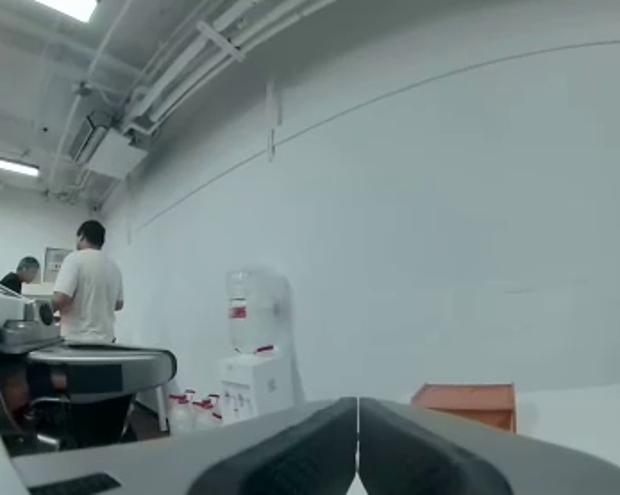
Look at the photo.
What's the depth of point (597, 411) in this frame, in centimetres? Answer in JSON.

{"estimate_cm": 33.5}

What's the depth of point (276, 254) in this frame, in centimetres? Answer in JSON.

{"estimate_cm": 155.9}

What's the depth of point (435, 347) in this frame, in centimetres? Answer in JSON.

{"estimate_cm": 96.4}

